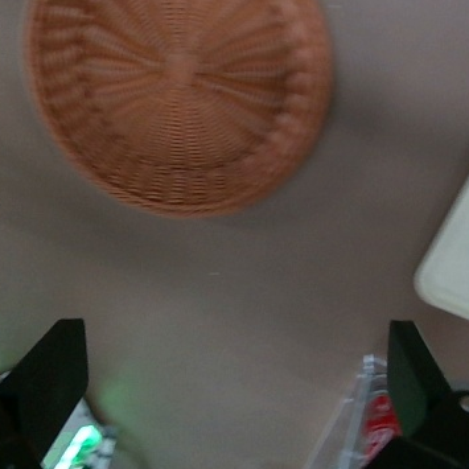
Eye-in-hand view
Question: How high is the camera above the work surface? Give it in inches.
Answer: about 20.1 inches

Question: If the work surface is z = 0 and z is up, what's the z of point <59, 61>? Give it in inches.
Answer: about 1.3 inches

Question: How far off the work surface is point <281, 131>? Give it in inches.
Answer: about 1.0 inches

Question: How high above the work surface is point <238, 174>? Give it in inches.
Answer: about 1.2 inches

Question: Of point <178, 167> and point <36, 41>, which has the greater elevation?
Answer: point <36, 41>

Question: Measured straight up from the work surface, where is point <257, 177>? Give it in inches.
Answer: about 1.7 inches

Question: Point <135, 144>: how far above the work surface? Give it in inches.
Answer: about 0.6 inches

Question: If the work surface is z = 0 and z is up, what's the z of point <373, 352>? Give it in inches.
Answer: about 0.0 inches

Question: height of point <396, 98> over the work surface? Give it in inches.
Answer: about 0.0 inches

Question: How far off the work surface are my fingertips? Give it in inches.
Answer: about 14.8 inches

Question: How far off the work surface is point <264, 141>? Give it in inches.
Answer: about 0.7 inches

